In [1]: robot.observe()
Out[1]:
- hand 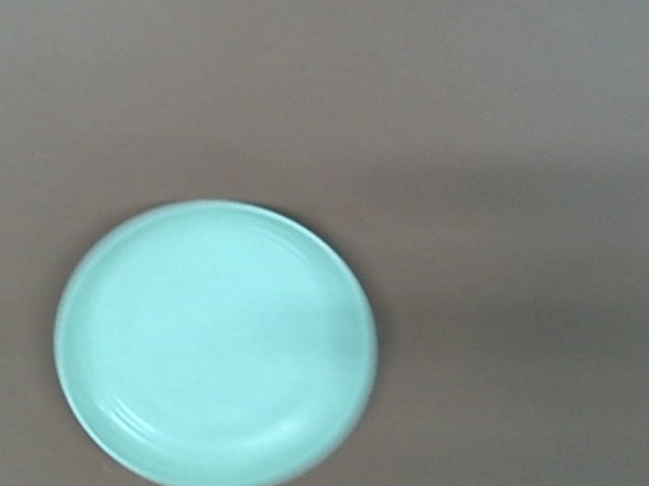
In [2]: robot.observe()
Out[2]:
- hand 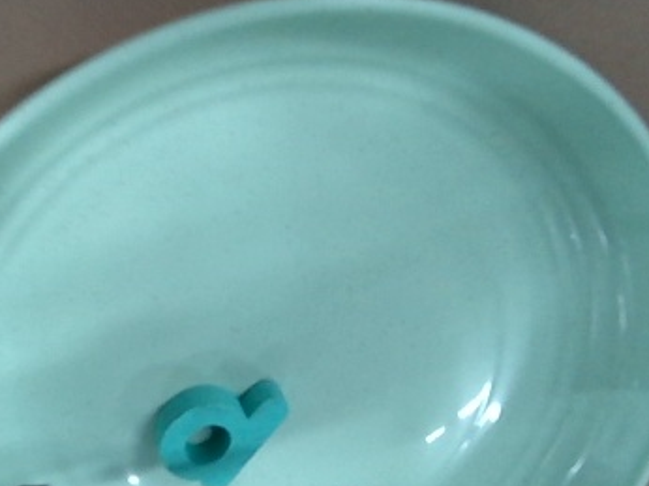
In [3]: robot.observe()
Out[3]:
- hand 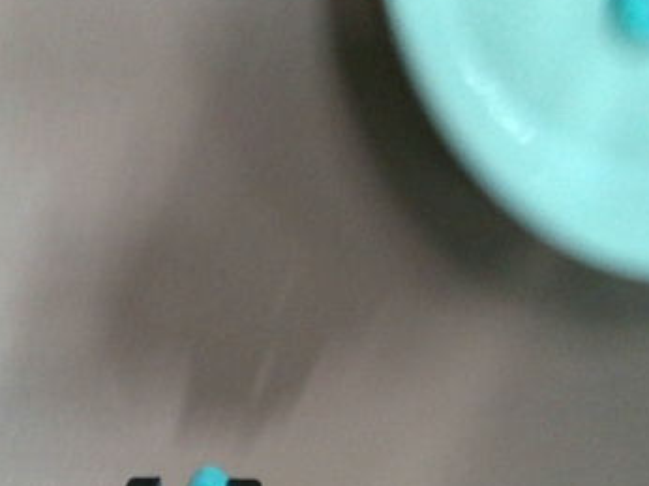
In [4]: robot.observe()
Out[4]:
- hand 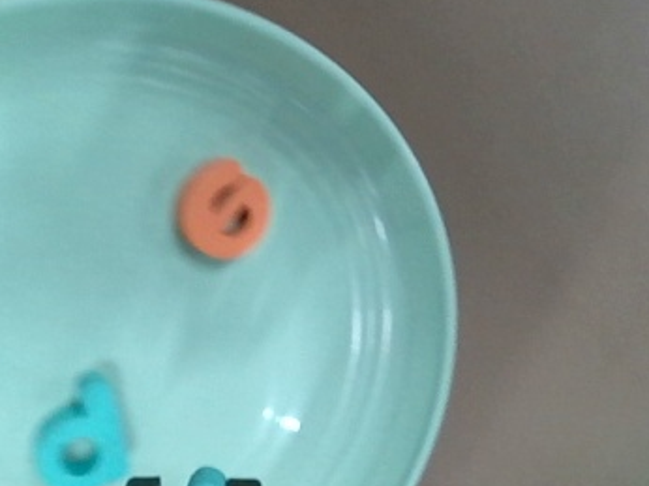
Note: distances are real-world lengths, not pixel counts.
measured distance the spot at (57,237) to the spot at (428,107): 11.8 centimetres
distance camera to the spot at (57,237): 18.1 centimetres
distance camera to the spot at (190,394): 20.9 centimetres
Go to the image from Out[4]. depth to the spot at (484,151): 24.3 centimetres
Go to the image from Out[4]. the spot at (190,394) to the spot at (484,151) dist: 12.2 centimetres
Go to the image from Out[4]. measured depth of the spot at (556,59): 24.7 centimetres
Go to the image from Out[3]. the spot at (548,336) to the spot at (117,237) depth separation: 4.1 centimetres
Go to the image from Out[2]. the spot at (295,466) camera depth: 19.5 centimetres
